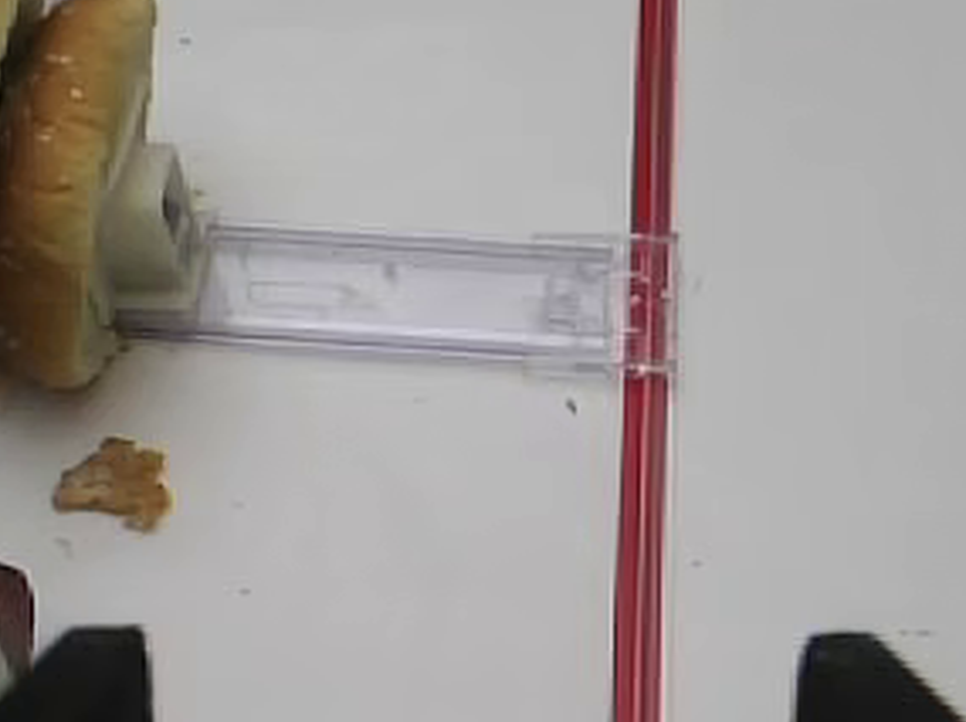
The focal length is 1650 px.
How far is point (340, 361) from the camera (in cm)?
39.2
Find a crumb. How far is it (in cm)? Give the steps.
Position in the image: (113, 476)
Edges: (65, 468), (174, 495)
Span in pixels = √((174 − 65)² + (495 − 468)²) = 112 px
Physical span ≈ 2.6 cm
Distance from the camera = focal length × physical span / span in pixels = 1650 × 2.6 / 112 = 38.3 cm
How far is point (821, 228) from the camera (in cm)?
41.3
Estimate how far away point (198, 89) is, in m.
0.441
